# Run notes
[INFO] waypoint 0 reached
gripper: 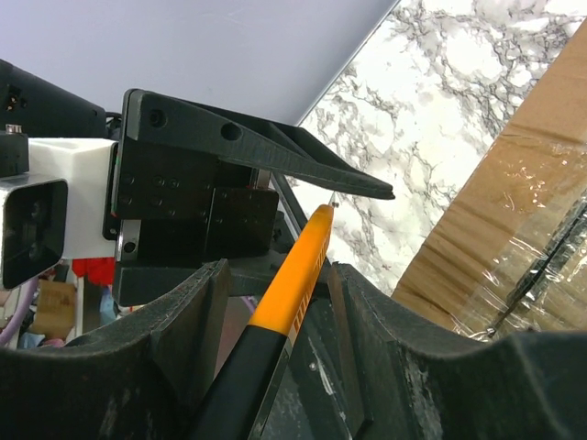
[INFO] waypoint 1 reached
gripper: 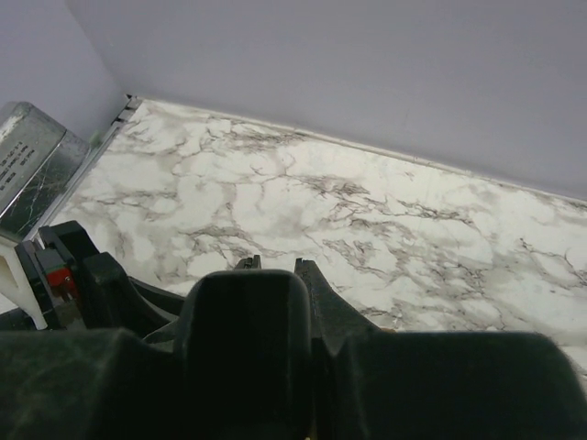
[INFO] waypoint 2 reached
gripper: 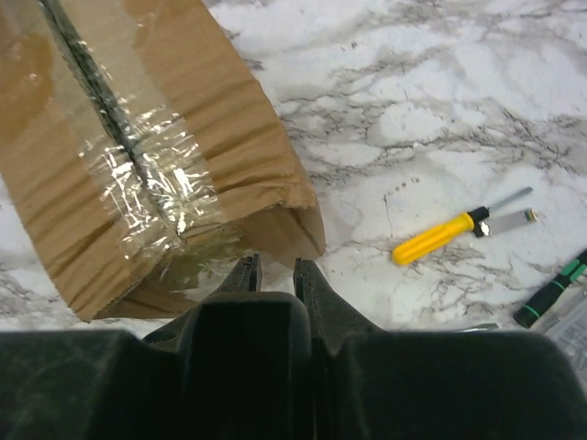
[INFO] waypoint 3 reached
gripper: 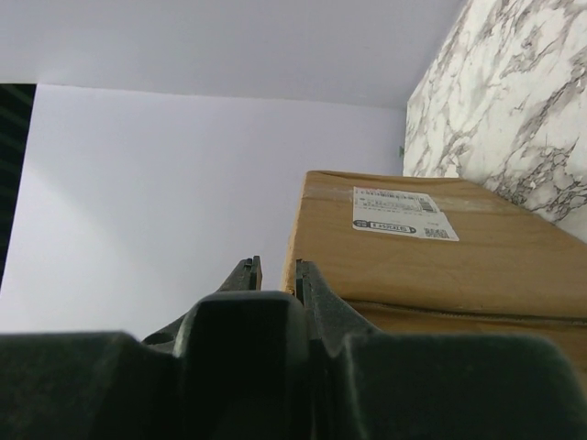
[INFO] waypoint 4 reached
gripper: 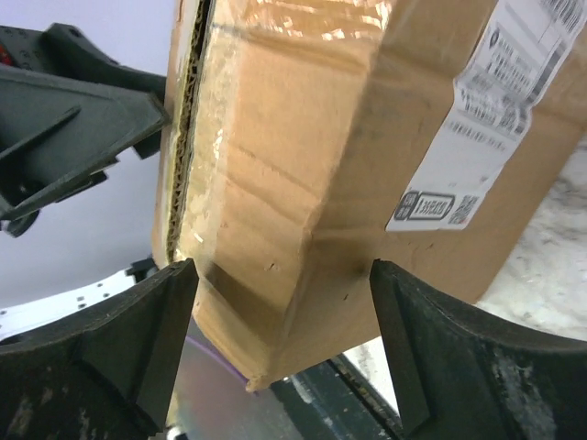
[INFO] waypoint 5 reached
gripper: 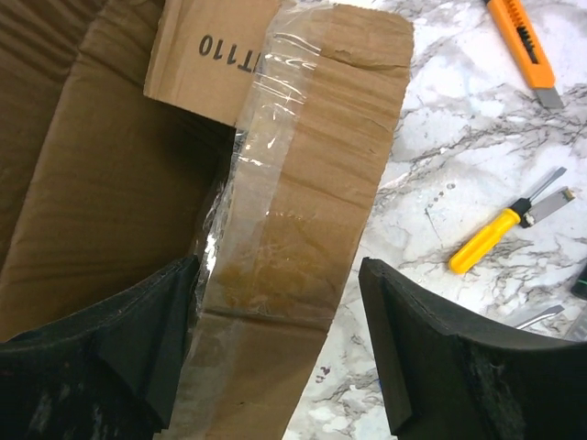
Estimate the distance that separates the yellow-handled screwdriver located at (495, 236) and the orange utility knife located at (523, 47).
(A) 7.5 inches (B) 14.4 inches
A
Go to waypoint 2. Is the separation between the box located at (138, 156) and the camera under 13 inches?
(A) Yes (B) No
A
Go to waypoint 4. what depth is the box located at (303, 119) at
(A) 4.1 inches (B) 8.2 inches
A
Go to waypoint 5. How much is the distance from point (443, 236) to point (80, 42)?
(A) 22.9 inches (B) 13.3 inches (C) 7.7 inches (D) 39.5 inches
B
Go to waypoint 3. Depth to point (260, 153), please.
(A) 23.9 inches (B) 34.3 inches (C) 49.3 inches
B
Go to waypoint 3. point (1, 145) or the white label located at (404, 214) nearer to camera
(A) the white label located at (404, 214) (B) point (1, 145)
A
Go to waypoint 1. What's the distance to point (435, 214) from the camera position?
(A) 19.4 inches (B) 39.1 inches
A
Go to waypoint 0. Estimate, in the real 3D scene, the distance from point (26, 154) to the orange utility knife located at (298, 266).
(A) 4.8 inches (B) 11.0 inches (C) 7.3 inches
A
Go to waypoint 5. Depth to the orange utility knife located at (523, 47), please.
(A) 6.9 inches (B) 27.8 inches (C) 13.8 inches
C
